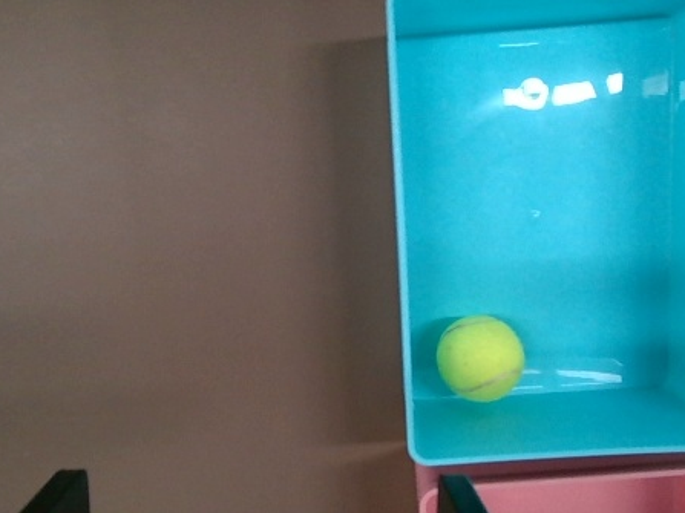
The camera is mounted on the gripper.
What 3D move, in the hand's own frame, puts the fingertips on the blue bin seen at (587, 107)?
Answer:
right: 23.6 cm; up: 15.4 cm; forward: 32.2 cm
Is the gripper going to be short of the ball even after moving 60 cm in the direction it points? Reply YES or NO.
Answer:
NO
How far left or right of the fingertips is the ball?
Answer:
right: 14.1 cm
